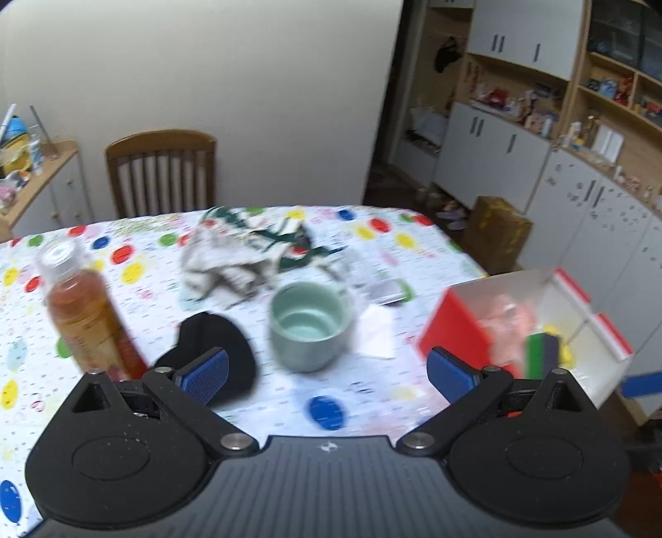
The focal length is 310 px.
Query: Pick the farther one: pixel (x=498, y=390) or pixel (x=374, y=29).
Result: pixel (x=374, y=29)
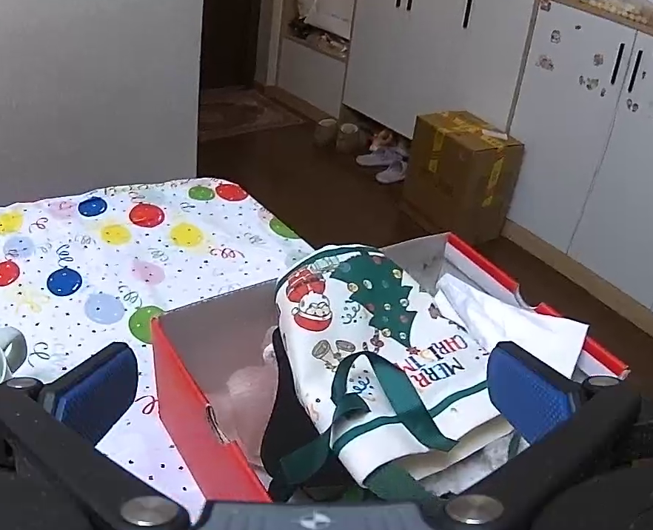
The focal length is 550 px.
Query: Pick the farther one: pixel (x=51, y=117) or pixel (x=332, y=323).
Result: pixel (x=51, y=117)
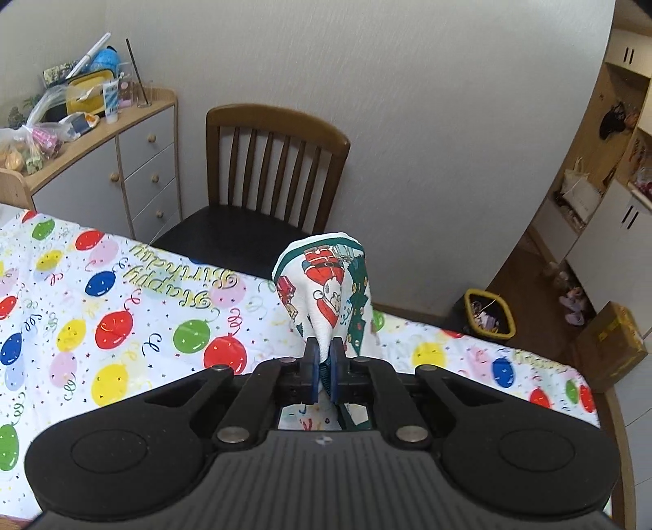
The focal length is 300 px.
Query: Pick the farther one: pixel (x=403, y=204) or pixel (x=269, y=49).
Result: pixel (x=403, y=204)
